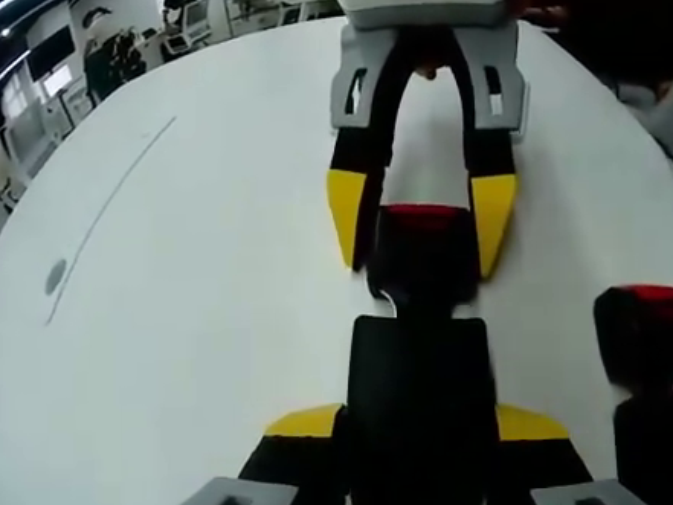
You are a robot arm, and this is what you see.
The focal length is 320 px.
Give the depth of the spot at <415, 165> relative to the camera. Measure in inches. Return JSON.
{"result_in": 8.3}
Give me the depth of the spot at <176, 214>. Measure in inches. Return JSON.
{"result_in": 9.1}
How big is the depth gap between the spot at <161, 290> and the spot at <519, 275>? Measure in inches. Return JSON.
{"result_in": 1.7}
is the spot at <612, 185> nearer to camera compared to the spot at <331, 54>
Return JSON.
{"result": true}
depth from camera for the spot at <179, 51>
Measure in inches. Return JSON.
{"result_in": 115.6}
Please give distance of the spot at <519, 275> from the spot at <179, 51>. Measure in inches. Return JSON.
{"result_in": 164.4}
